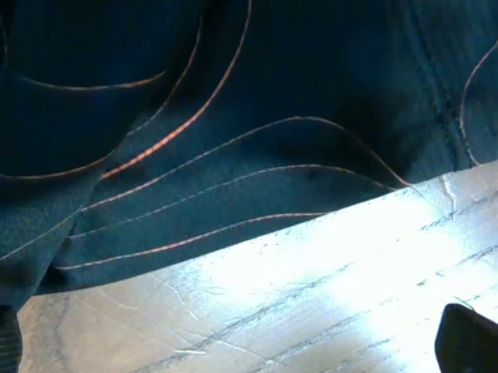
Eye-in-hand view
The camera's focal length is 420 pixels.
lateral correction for the patterned cloth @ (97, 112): Left
camera depth of the patterned cloth: 8.0 centimetres
Fingers up or down in cam image for the patterned cloth: Up
